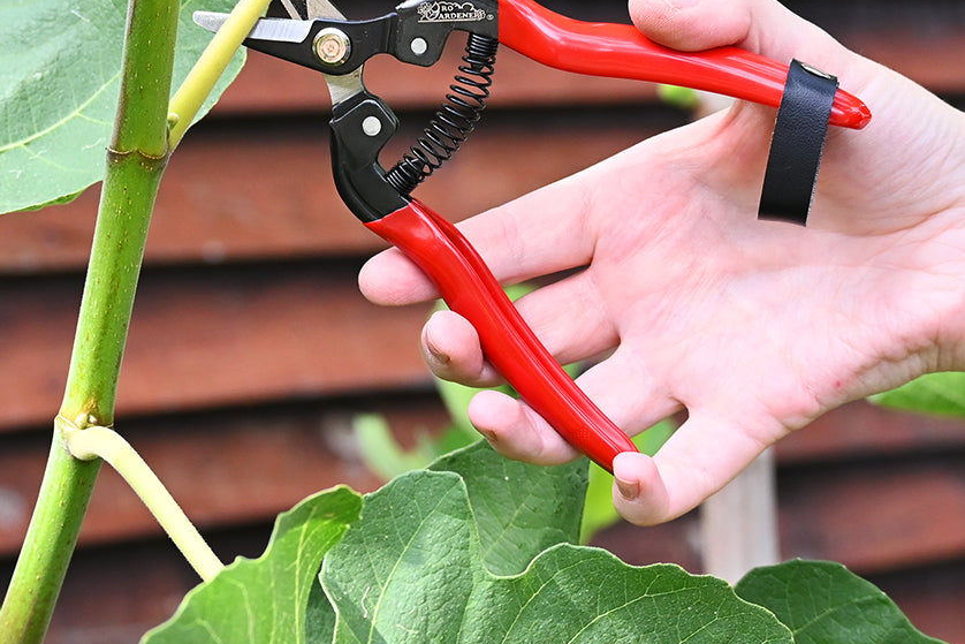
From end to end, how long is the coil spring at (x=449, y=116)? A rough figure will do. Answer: 5 centimeters
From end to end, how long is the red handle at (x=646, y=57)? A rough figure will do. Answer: 10 centimeters
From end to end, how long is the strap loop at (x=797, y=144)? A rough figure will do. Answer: 4 centimeters
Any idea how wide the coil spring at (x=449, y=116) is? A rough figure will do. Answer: 1 centimeter
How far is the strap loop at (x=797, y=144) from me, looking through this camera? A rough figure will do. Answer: 50 centimeters
